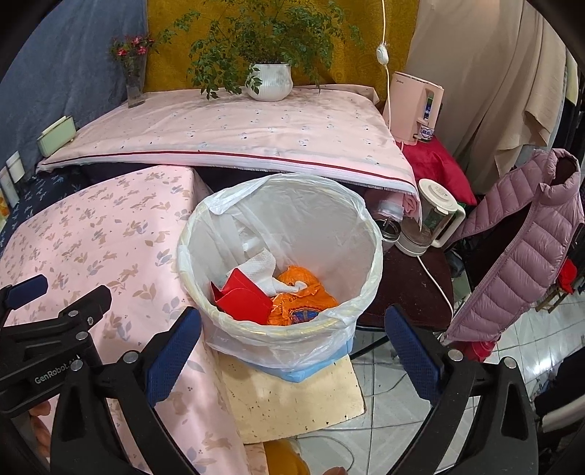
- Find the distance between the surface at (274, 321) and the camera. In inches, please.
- 13.0 in
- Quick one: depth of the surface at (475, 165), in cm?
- 72.1 cm
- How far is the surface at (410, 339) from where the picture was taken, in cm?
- 7.9 cm
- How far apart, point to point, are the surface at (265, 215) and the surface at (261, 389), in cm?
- 32.1 cm
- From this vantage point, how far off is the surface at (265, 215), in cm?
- 37.7 cm
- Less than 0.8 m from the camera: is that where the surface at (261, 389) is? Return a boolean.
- True
